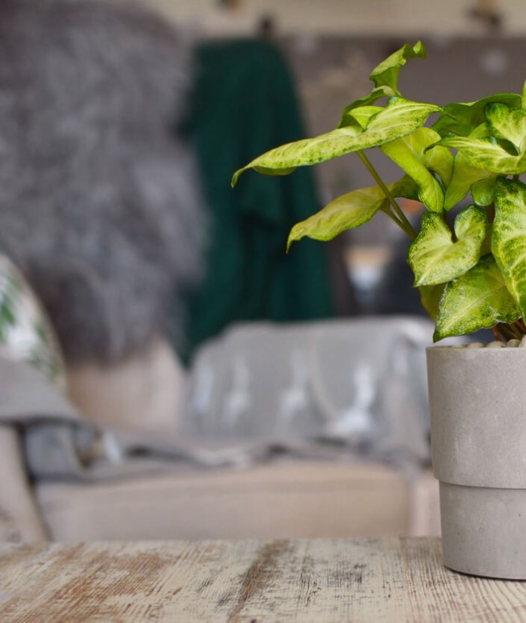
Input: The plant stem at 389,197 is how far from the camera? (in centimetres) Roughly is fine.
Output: 79 cm
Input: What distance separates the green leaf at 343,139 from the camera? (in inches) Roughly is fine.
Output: 29 in
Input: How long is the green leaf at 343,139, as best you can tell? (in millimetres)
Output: 119 mm
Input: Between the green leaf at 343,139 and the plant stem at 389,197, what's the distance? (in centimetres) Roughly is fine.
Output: 6 cm
